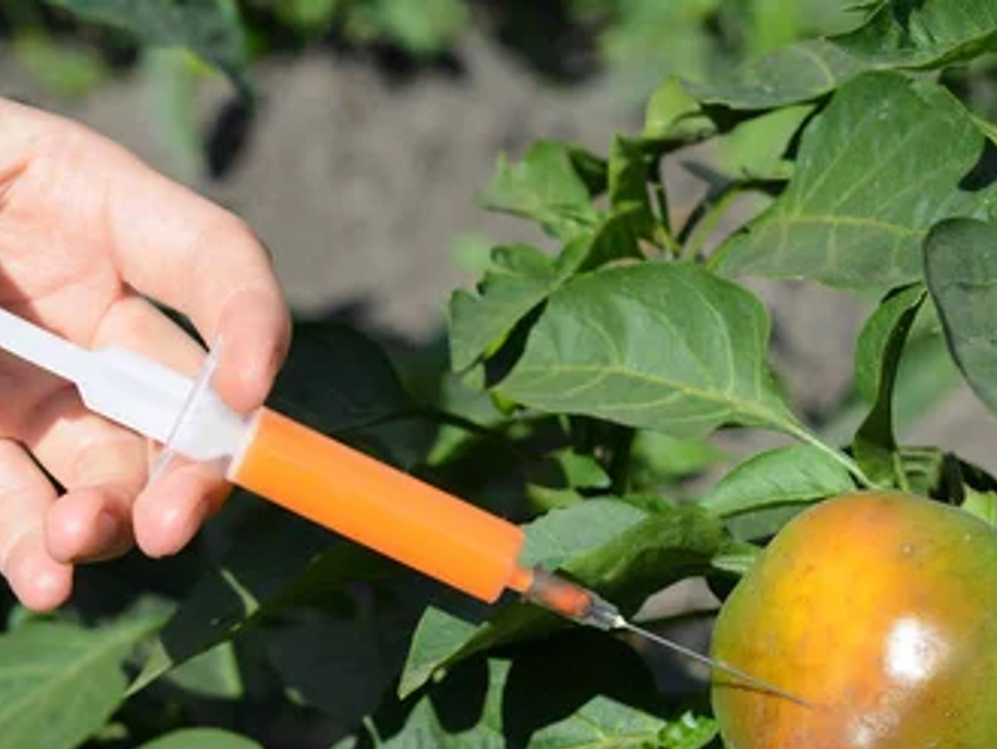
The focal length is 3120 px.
1. Looking at this photo, what's the depth of the syringe at [268, 453]?
roughly 52.8 cm
2. From the camera, how far is the syringe barrel at [380, 507]?
roughly 52.6 cm
3. Between the spot at [104, 259] and the syringe needle at [710, 662], what's closest to the camera?
the syringe needle at [710, 662]
